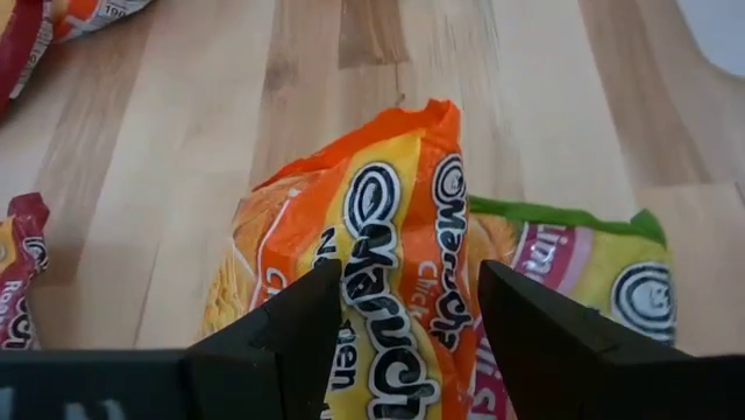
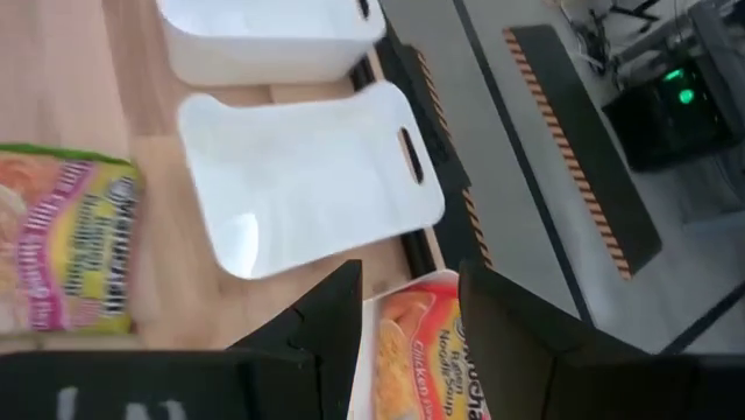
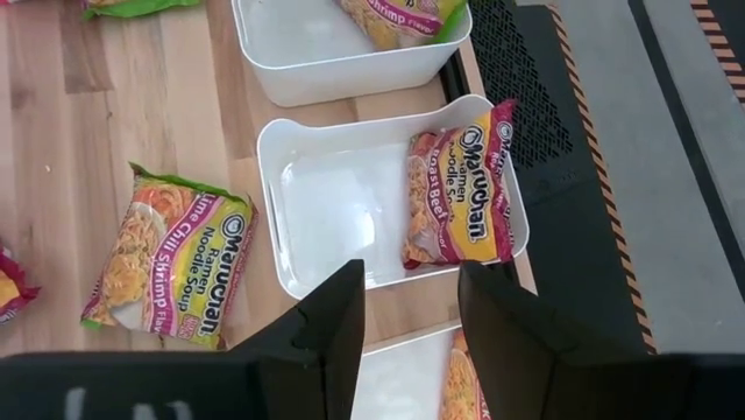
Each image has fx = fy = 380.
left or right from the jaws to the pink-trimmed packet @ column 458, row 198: Right.
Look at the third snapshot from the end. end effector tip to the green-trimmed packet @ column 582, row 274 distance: 2.2 inches.
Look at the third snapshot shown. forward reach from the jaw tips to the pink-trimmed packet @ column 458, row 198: 7.1 inches.
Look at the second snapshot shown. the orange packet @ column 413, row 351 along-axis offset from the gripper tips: 6.3 inches.
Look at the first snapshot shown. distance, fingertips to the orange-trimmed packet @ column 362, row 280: 0.6 inches.
